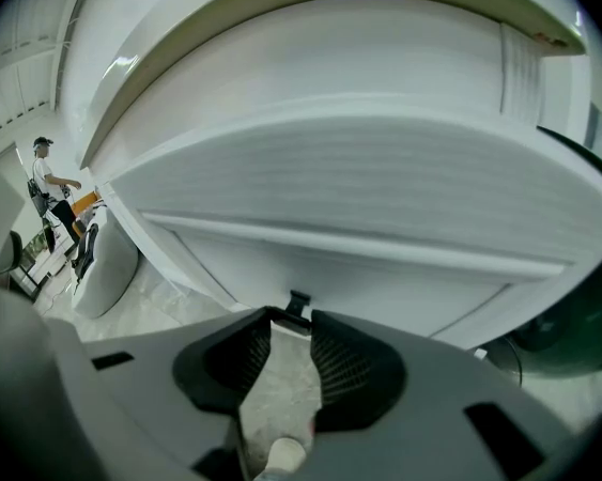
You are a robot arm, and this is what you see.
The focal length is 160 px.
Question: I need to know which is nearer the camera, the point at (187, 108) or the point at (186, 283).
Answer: the point at (187, 108)

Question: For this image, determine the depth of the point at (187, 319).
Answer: 66.6 centimetres

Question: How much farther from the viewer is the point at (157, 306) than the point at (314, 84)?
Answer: 63.8 centimetres

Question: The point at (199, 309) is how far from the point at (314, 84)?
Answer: 92.2 centimetres

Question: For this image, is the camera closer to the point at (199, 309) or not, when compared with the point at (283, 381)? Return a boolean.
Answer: false

